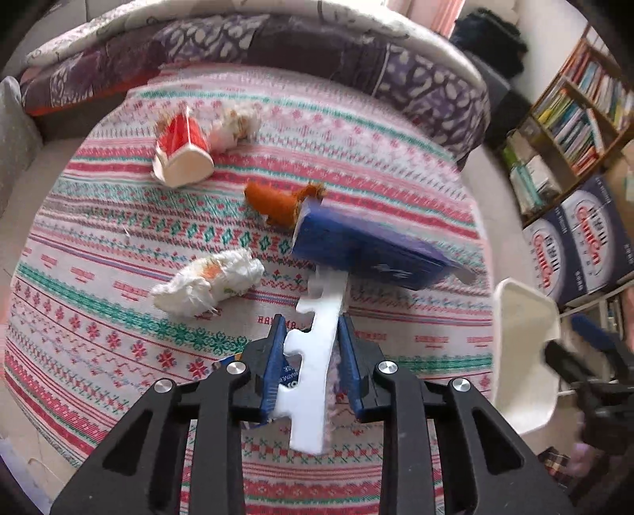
<question>What's the distance to point column 286, row 100 from the camera position? Roughly is fine. Don't use digits.</question>
<answer>twenty-nine centimetres</answer>
<question>What's the distance to point column 332, row 461 from the camera position? Roughly is fine. Don't use digits.</question>
<answer>fifteen centimetres</answer>
<question>What's the distance to point column 421, row 128 from the camera position? Roughly is fine. Don't use digits.</question>
<answer>forty-two centimetres</answer>
<question>What's the distance to point column 266, row 132 from the camera position? Roughly is fine. Don't use digits.</question>
<answer>twenty-seven centimetres</answer>
<question>What's the distance to point column 320, row 356 from the camera position? Roughly is fine. Don't use digits.</question>
<answer>ten centimetres</answer>
<question>What's the distance to point column 455, row 198 from the camera position? Roughly is fine. Don't use digits.</question>
<answer>twenty-nine centimetres</answer>
<question>How far does point column 391, row 138 lie from the point of view of this shot? Roughly is fine. Don't use digits.</question>
<answer>thirty-one centimetres</answer>
